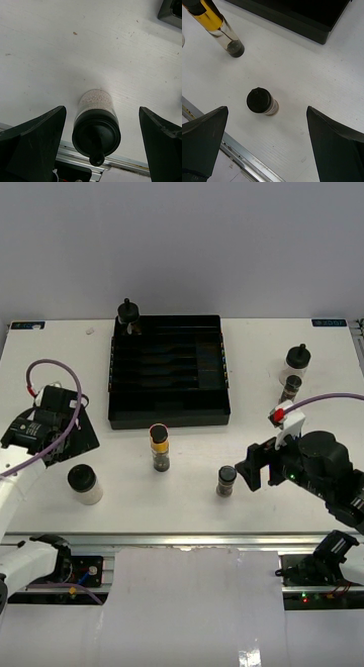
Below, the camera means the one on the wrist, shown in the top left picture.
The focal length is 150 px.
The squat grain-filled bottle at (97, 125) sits 3.4 cm from the gripper's fingertips.
